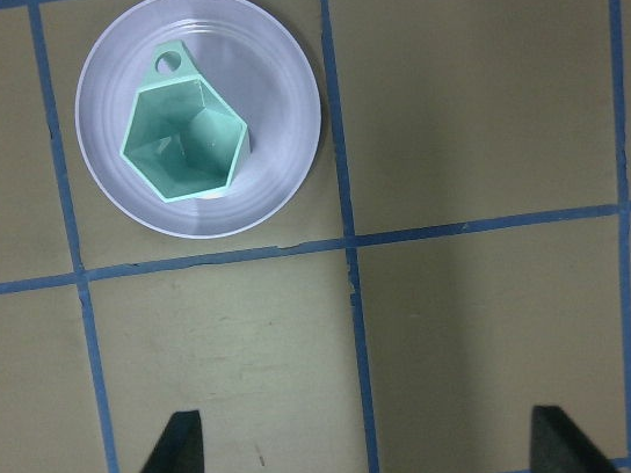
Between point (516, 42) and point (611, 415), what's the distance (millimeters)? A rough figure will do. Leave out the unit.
351

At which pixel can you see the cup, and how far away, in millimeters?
(185, 144), 460 millimeters

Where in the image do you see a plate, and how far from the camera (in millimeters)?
(278, 75), 449 millimeters

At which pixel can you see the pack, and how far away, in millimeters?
no pack in view

